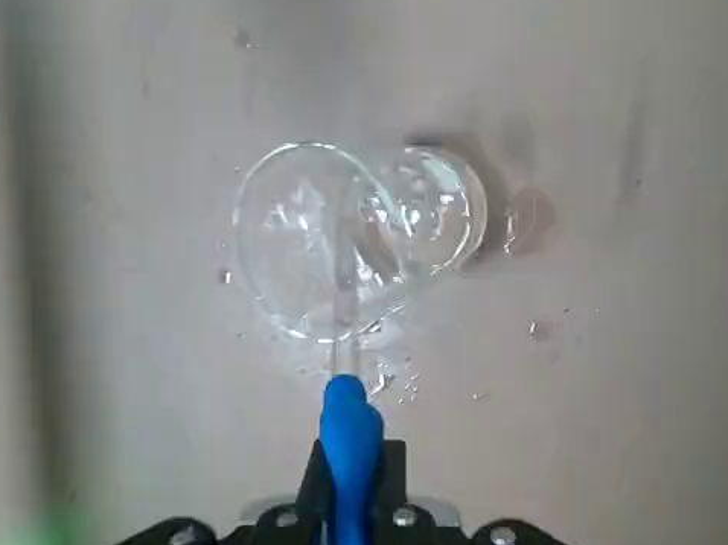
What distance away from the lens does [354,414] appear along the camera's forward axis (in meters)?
0.143

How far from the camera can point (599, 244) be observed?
0.316m

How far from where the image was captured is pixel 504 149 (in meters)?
0.332

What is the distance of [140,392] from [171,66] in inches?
11.18

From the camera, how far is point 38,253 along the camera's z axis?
57.3 cm

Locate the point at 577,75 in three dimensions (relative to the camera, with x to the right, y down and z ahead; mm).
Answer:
(114, -105, 304)

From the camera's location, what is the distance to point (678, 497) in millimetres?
323

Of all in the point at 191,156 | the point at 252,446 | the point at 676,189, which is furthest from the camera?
the point at 252,446

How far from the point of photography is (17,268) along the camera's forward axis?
1.956 ft

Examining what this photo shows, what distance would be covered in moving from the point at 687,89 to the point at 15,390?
675 millimetres

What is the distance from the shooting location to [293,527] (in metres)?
0.107

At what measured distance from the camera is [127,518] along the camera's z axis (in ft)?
1.936

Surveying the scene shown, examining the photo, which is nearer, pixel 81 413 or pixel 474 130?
pixel 474 130

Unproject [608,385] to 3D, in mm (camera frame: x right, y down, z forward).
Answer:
(140, 65, 330)

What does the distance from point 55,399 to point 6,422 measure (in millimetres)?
103

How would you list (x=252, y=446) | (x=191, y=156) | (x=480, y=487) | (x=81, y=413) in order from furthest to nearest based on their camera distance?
(x=81, y=413)
(x=252, y=446)
(x=191, y=156)
(x=480, y=487)

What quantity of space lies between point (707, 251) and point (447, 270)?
140mm

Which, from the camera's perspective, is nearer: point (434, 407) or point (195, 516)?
point (434, 407)

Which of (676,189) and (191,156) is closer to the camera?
(676,189)

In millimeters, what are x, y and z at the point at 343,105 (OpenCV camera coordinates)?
(-13, -107, 379)

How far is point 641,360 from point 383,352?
16.4 cm

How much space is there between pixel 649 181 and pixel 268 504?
0.379 m

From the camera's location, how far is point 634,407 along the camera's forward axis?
1.066 feet
